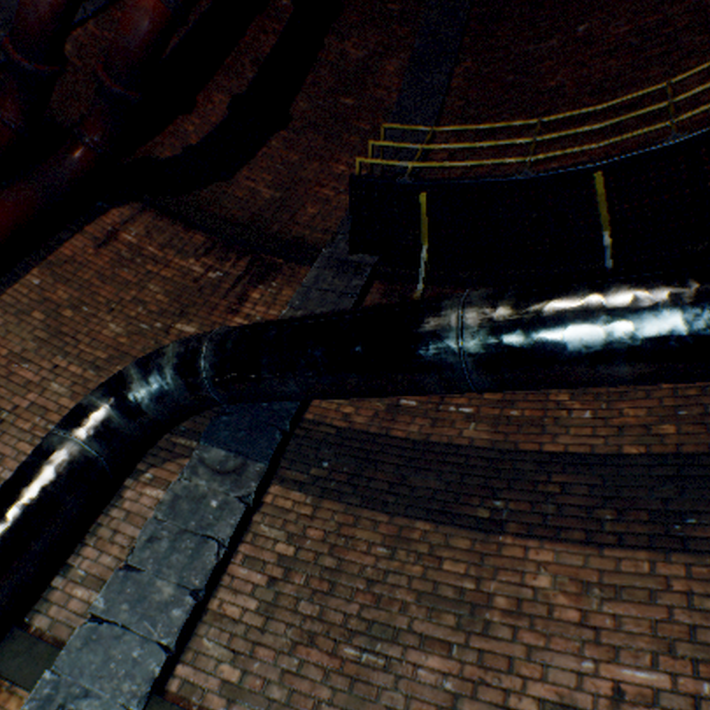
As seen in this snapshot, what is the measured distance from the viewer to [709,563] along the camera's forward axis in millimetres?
3390

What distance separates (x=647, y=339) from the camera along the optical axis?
284 centimetres

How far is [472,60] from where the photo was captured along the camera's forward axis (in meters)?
8.74

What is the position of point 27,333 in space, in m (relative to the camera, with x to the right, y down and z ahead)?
(-3.28, -0.21, 5.29)

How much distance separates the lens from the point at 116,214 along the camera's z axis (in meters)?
6.71

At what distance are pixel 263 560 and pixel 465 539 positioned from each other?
1469mm

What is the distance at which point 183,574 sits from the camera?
12.6 ft

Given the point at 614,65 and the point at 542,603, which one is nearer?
the point at 542,603

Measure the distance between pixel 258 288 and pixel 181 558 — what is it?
3420 millimetres

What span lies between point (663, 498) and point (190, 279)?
5014mm

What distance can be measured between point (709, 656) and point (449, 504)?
1697 mm

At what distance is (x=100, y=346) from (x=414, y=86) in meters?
6.07

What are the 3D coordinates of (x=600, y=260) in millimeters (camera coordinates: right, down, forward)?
(2386, -926, 5836)

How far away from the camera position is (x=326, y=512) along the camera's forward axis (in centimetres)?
436

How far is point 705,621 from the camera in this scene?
3.17m

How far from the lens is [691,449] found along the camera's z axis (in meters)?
3.99

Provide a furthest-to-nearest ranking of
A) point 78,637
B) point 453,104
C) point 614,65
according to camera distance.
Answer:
point 453,104, point 614,65, point 78,637

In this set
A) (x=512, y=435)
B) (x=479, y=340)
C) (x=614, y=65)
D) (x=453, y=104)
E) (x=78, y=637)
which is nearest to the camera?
(x=479, y=340)

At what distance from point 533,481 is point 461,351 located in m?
1.52

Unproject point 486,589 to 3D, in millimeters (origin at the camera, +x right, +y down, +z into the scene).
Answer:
(828, 1520, 3694)

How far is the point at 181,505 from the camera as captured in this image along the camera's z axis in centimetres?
422

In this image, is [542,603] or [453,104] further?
[453,104]

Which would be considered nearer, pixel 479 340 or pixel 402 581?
pixel 479 340
